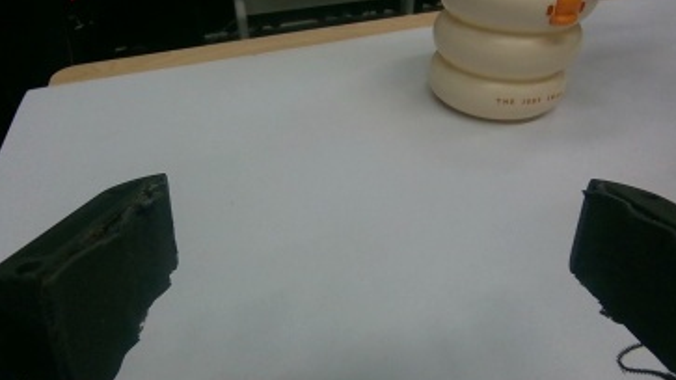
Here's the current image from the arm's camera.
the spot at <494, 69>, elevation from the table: 0.04 metres
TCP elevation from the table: 0.08 metres
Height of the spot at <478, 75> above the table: 0.03 metres
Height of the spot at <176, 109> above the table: 0.00 metres
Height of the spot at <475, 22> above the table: 0.07 metres
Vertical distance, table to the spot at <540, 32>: 0.07 metres
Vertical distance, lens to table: 0.16 metres
